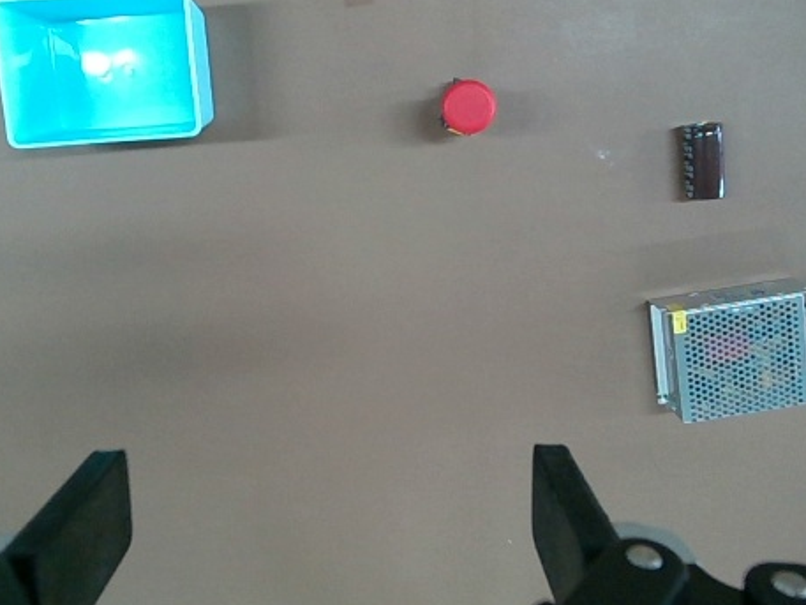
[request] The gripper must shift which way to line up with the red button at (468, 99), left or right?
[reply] It's right for the red button at (468, 99).
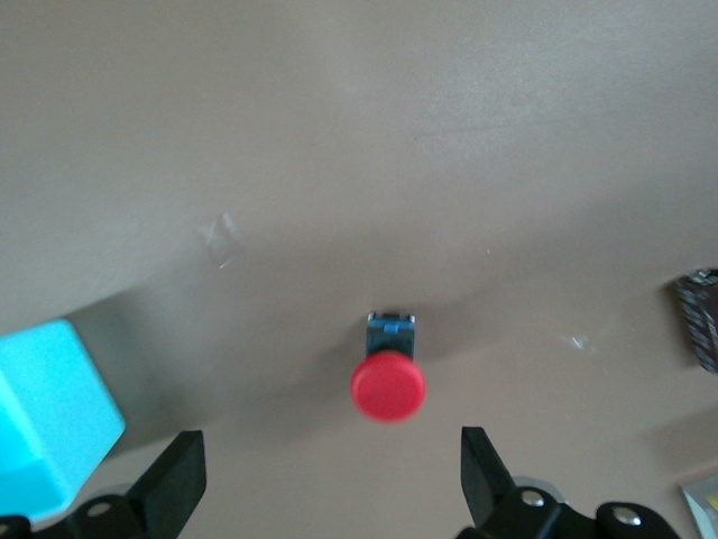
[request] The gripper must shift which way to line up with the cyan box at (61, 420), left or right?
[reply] It's left for the cyan box at (61, 420).
